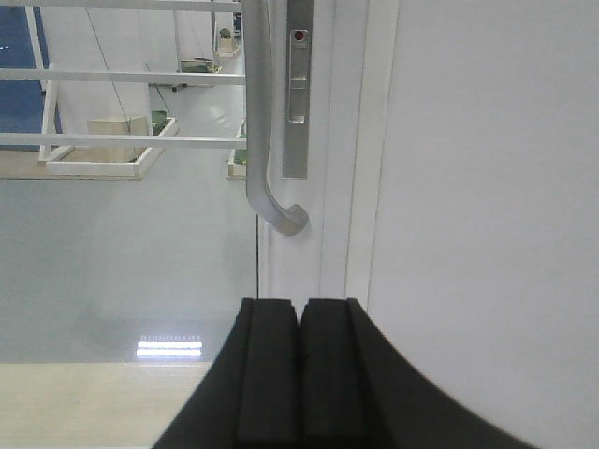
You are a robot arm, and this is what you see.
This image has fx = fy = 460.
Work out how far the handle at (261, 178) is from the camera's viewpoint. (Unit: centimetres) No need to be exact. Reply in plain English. The handle at (261, 178) lies at roughly 45 centimetres from the camera.
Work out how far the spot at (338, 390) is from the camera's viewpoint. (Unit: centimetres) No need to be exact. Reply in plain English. The spot at (338, 390) lies at roughly 9 centimetres from the camera.
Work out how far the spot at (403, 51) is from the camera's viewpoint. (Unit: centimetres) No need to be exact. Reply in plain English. The spot at (403, 51) lies at roughly 47 centimetres from the camera.
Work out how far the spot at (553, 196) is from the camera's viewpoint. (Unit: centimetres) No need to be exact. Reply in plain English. The spot at (553, 196) lies at roughly 54 centimetres from the camera.
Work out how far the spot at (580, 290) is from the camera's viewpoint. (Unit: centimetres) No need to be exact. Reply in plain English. The spot at (580, 290) lies at roughly 60 centimetres from the camera.
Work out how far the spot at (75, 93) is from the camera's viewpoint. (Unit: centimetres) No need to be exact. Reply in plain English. The spot at (75, 93) lies at roughly 47 centimetres from the camera.
